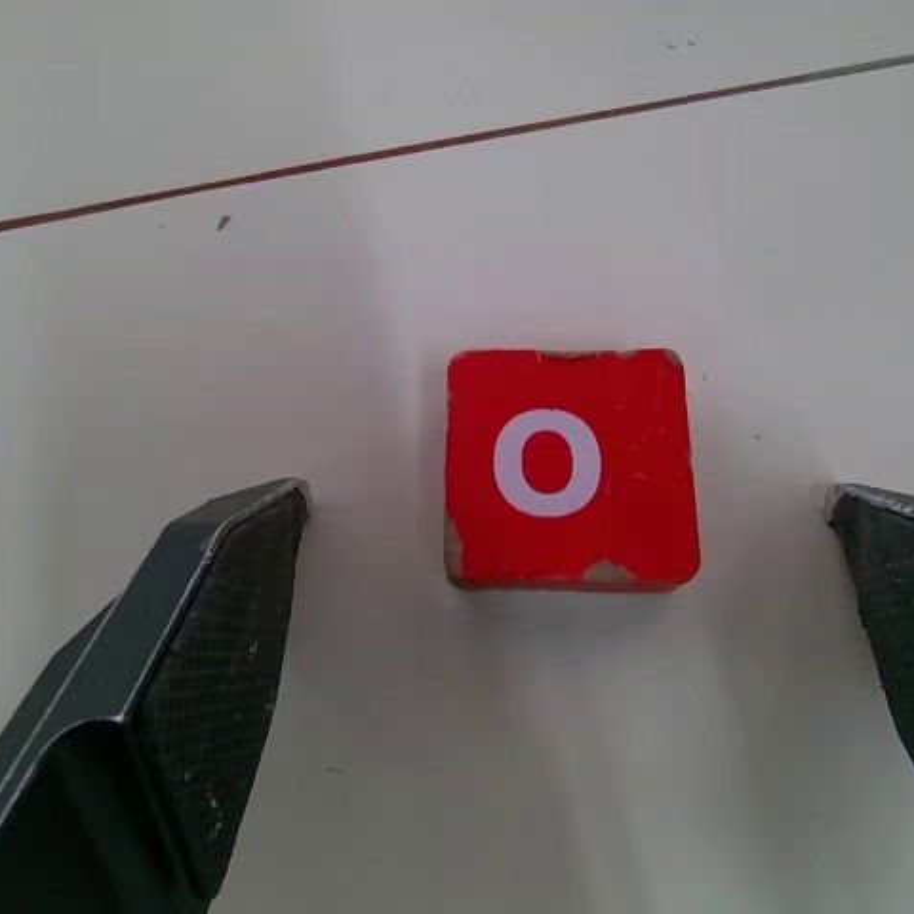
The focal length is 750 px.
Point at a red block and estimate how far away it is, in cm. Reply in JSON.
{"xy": [568, 442], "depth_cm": 9.6}
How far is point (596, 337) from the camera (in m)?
0.112
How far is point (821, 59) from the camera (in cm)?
13.0
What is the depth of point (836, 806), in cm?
8.9
